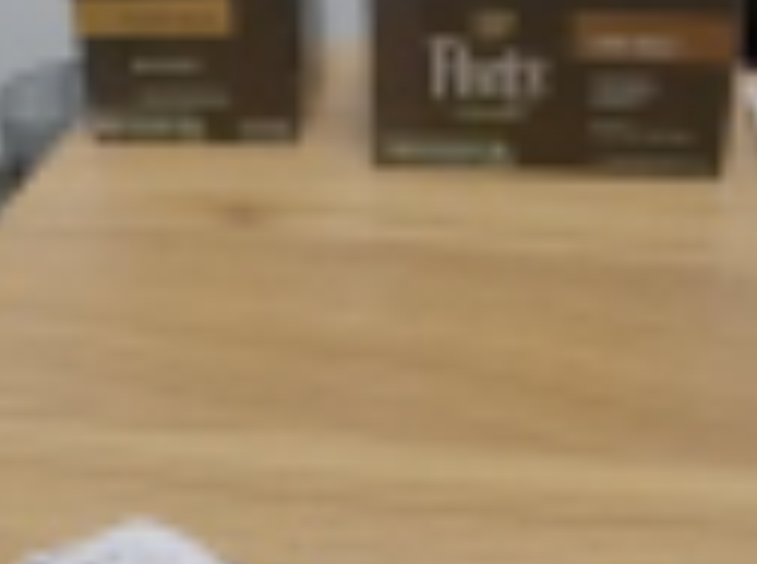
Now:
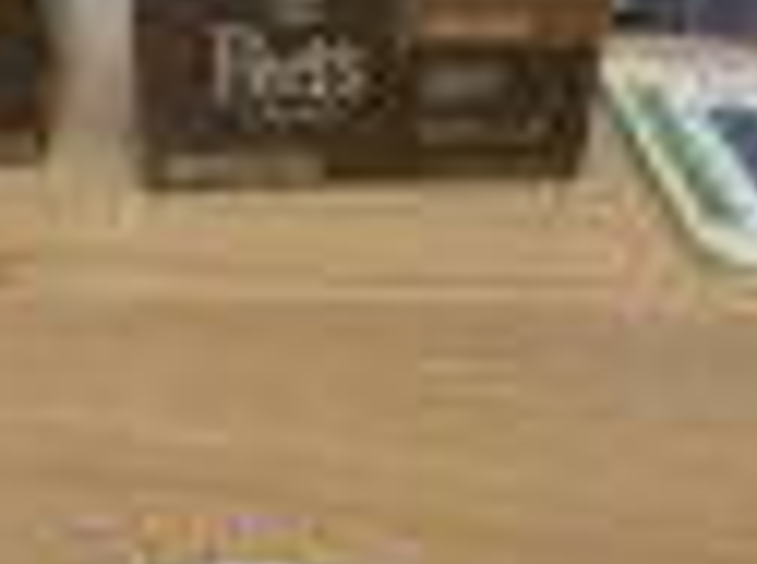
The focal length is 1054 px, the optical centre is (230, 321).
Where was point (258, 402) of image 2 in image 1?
[448, 310]
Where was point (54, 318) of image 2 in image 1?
[297, 248]
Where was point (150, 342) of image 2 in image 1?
[369, 267]
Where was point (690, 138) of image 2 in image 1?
out of view
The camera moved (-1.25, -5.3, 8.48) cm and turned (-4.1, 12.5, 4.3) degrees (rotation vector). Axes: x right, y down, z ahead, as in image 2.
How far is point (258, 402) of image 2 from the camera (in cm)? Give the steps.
Same point in image 1: (448, 310)
Lens distortion: small
Without the rotation = (448, 310) rotated by (4.1, -12.5, -4.3) degrees = (211, 228)
Parallax in y = 228 - 402 = -174 px
Pixels from centre = 228 - 321 = -93 px
Depth = (focal length * move down - pixels from centre * move ahead) / parallax = (1054 * (-5.3) - (-93) * 8.48) / (-174) = (-5586.2 - (-788.64)) / (-174) = -4797.56 / (-174) = 27.6 cm
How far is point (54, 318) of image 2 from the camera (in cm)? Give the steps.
Same point in image 1: (297, 248)
Lens distortion: small
Without the rotation = (297, 248) rotated by (4.1, -12.5, -4.3) degrees = (57, 174)
Parallax in y = 174 - 318 = -144 px
Pixels from centre = 174 - 321 = -147 px
Depth = (focal length * move down - pixels from centre * move ahead) / parallax = (1054 * (-5.3) - (-147) * 8.48) / (-144) = (-5586.2 - (-1246.56)) / (-144) = -4339.64 / (-144) = 30.1 cm
